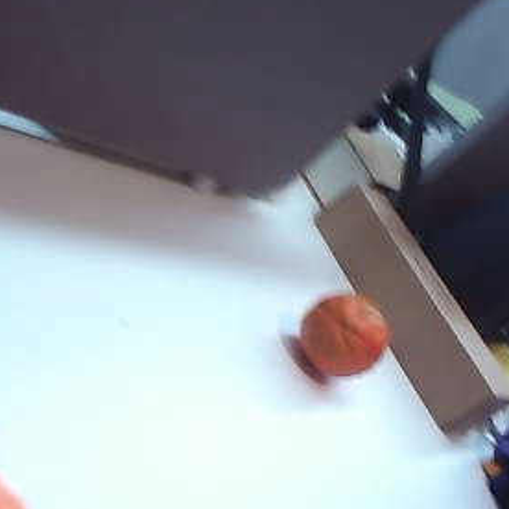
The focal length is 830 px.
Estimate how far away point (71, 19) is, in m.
0.549
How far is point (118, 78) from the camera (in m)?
0.618
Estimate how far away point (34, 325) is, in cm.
53.3
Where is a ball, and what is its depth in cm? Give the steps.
Position in the image: (345, 332)
Edge pixels: (313, 365), (375, 304)
Size in the image = √((375 − 313)² + (365 − 304)²) = 87 px
Physical size ≈ 7.6 cm
Distance from the camera = focal length × physical size ÷ size in the image = 830 × 7.6 ÷ 87 = 72.5 cm
